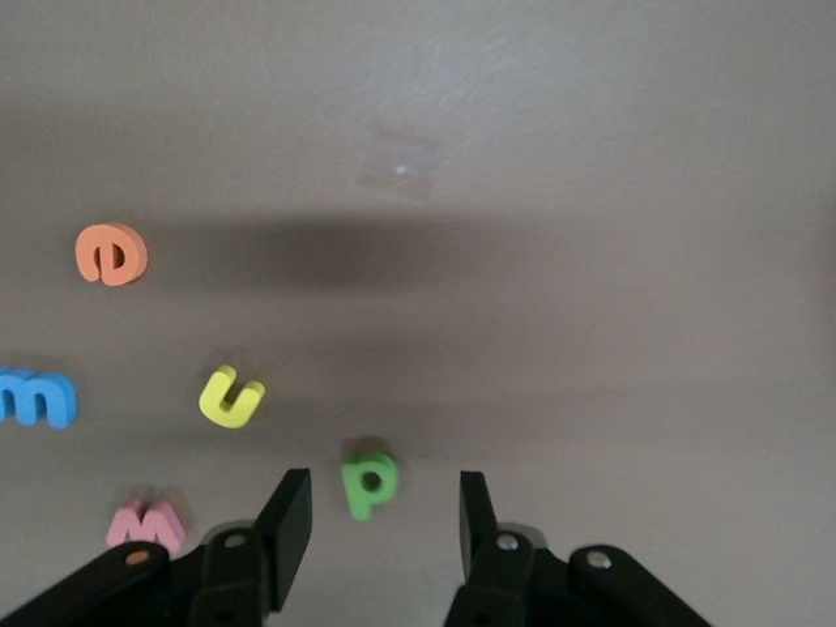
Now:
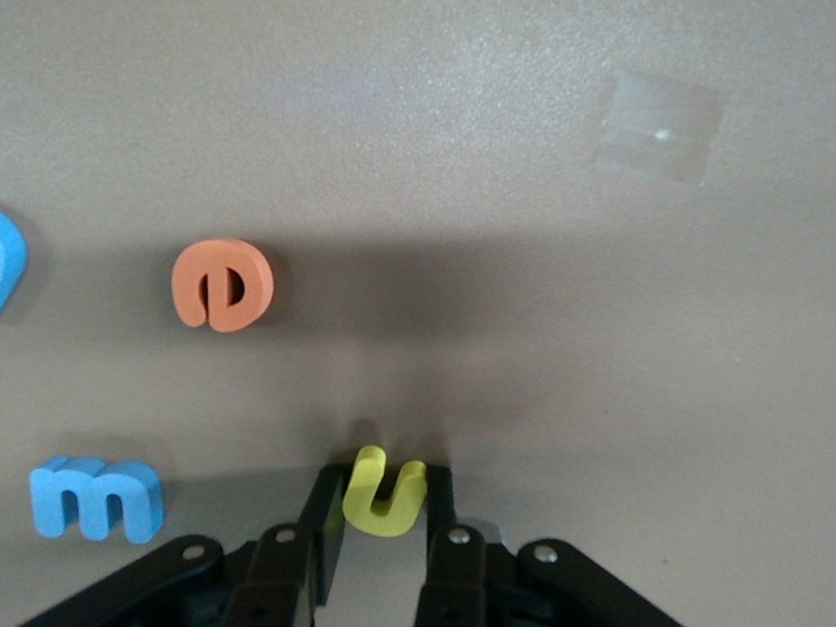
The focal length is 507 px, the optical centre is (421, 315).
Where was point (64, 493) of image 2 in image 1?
[4, 391]
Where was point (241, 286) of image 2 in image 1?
[122, 256]
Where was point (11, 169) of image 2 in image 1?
out of view
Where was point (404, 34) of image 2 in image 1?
[228, 95]
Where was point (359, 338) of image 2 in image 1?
[208, 293]
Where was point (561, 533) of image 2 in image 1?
[350, 431]
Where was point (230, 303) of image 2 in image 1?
[115, 267]
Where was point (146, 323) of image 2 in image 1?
[61, 277]
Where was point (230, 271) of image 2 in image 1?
[114, 245]
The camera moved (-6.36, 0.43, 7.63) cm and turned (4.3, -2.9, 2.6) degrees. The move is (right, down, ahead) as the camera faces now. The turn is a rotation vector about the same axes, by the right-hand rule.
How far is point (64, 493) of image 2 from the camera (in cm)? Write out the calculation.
In image 1: (4, 391)
Lens distortion: small
With the camera's turn undone = (4, 391) rotated by (-4.3, 2.9, -2.6) degrees = (44, 445)
Disparity in y = 445 - 493 = -48 px
Pixels from centre = 445 - 315 = 130 px
Depth = (focal length × move down - pixels from centre × move ahead) / disparity = (507 × 0.43 - 130 × 7.63) / (-48) = (218.01 - 991.9) / (-48) = -773.89 / (-48) = 16.1 cm
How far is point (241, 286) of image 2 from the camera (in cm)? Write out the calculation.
In image 1: (122, 256)
Lens distortion: small
With the camera's turn undone = (122, 256) rotated by (-4.3, 2.9, -2.6) degrees = (156, 308)
Disparity in x = 156 - 241 = -85 px
Pixels from centre = 156 - 421 = -265 px
Depth = (focal length × move right - pixels from centre × move ahead) / disparity = (507 × (-6.36) - (-265) × 7.63) / (-85) = (-3224.52 - (-2021.95)) / (-85) = -1202.57 / (-85) = 14.1 cm
